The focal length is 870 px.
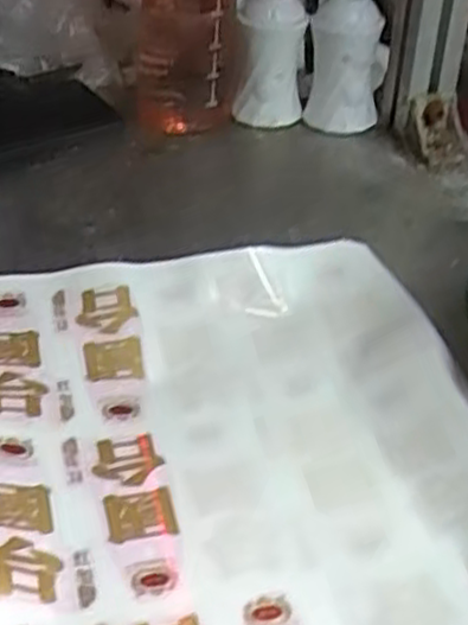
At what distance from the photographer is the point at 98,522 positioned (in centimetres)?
39.2

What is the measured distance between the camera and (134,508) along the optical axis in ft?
1.31

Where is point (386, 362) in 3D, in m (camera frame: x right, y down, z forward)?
(0.082, 0.026, 0.475)

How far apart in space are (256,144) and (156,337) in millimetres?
273

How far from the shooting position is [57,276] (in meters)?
0.50

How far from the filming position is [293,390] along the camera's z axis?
465 mm

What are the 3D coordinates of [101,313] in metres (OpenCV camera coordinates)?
(-0.075, 0.001, 0.488)

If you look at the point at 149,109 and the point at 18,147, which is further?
the point at 149,109

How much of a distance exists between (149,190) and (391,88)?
0.21 meters

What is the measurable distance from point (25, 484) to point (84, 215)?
248 millimetres

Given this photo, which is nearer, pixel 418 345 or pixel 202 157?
pixel 418 345

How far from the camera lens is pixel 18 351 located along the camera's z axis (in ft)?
1.53

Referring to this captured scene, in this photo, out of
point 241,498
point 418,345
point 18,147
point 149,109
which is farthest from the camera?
point 149,109

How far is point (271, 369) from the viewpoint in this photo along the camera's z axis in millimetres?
476

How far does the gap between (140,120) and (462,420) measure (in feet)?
1.28

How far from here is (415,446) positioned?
43.6cm

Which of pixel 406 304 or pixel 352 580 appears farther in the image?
pixel 406 304

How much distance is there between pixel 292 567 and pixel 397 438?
0.09 m

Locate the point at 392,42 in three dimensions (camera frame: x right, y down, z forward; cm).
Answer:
(12.3, -21.0, 67.7)

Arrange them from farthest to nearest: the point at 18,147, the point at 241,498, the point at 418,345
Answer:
the point at 18,147 > the point at 418,345 > the point at 241,498

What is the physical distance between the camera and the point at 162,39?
72.1cm

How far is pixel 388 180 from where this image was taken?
67.7 cm

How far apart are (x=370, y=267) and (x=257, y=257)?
67 millimetres
